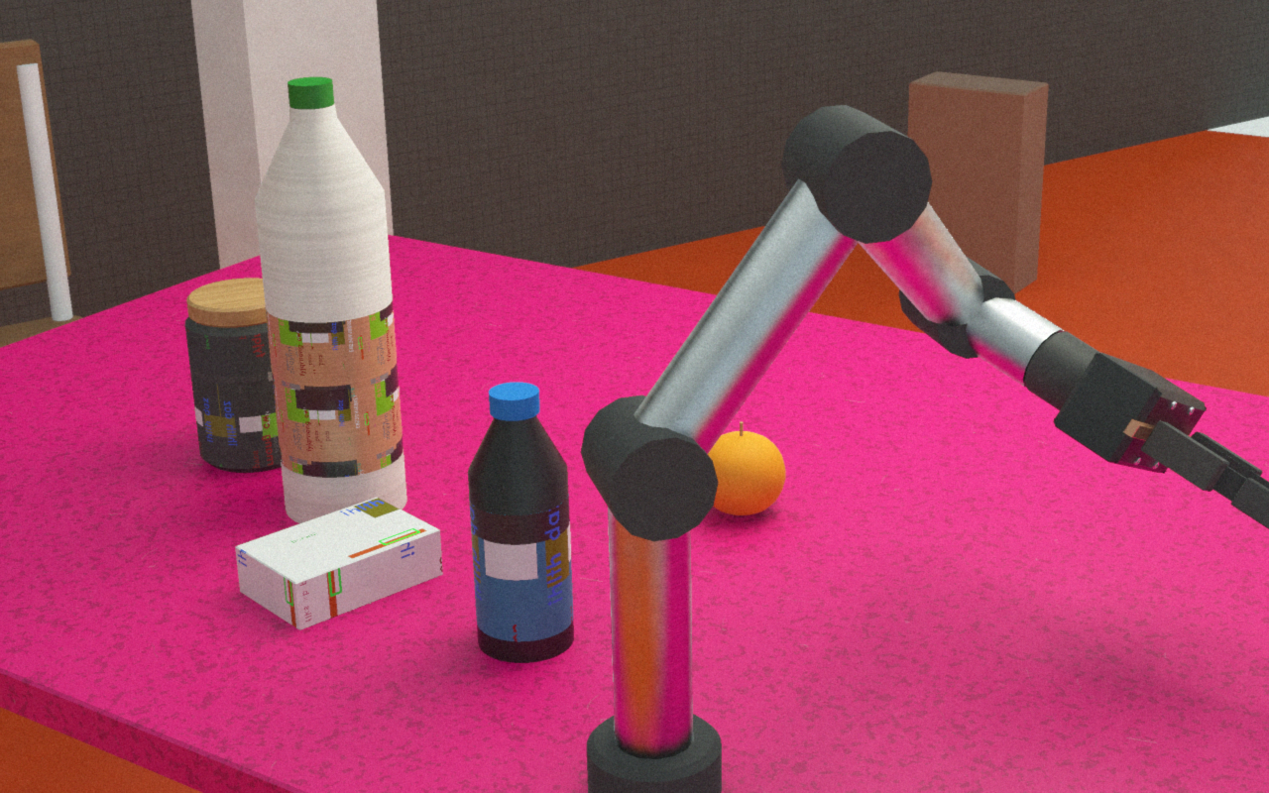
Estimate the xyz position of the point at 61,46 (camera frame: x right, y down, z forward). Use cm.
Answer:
(-108.9, -66.6, 351.9)

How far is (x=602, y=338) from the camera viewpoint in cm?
167.8

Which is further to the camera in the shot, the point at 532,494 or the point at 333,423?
the point at 333,423

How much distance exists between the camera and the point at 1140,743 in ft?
3.379

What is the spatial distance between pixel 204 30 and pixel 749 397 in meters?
1.507

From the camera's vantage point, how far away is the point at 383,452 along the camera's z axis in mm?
1309

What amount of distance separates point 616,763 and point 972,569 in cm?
36.8

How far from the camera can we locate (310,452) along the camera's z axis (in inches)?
50.96

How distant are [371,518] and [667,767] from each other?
0.368 m

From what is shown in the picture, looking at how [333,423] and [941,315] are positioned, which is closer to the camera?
[941,315]

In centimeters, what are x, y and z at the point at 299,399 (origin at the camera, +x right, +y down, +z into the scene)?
(-23.2, 0.2, 128.2)

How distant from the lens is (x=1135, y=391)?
1056 mm

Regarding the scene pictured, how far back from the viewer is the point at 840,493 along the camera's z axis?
4.435 ft

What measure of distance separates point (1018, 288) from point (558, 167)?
1069 mm

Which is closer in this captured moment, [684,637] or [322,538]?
[684,637]

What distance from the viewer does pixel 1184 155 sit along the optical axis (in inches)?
204.08

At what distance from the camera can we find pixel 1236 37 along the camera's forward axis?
5406 millimetres
